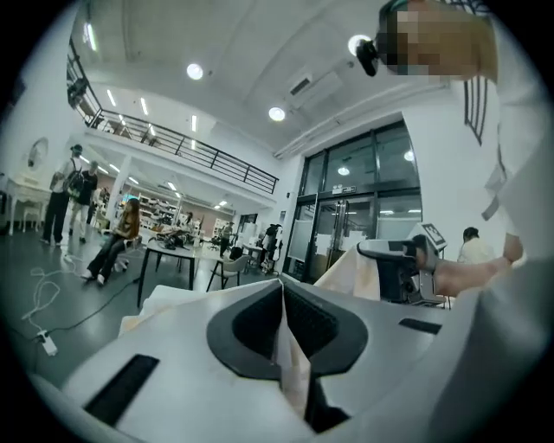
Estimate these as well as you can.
<question>Which is nearer to the camera, would you say: the surface at (259, 204) or the surface at (333, 171)?</question>
<answer>The surface at (333, 171) is closer.</answer>
<question>Say how far the surface at (360, 232) is from the surface at (259, 204). Give it in metres.</question>
<answer>Estimated: 3.77 m.</answer>
<question>the depth at the surface at (276, 257)? Give it in metres.</question>
<answer>Close to 3.60 m.</answer>
<question>Distance of the surface at (322, 142) from camera < 7 m? Yes or no?</question>
<answer>Yes.</answer>
<question>Quick check: how far is the surface at (276, 257) from the surface at (312, 212)? Give it in metres.</question>
<answer>About 1.73 m.</answer>
